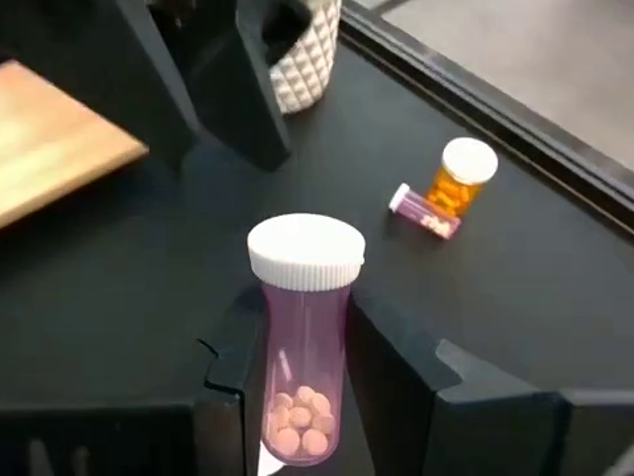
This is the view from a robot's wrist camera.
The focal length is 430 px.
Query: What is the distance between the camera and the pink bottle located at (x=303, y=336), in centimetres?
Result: The estimated depth of the pink bottle located at (x=303, y=336) from the camera is 9.2 cm.
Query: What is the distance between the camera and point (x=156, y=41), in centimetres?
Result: The estimated depth of point (x=156, y=41) from the camera is 9.7 cm.
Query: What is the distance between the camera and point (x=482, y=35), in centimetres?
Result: The estimated depth of point (x=482, y=35) from the camera is 197.1 cm.
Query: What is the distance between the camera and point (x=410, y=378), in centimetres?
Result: The estimated depth of point (x=410, y=378) from the camera is 6.7 cm.
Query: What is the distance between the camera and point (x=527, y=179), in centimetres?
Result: The estimated depth of point (x=527, y=179) from the camera is 45.8 cm.
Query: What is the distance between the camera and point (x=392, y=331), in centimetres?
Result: The estimated depth of point (x=392, y=331) from the camera is 8.0 cm.
